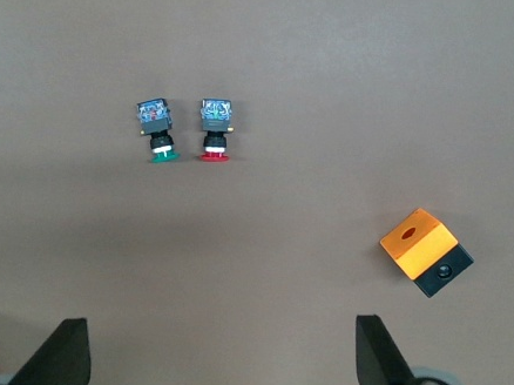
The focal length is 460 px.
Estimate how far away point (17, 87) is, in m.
0.59
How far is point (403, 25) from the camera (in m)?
0.57
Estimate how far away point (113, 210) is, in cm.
61.3
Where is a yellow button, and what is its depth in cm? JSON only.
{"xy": [420, 240], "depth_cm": 53.7}
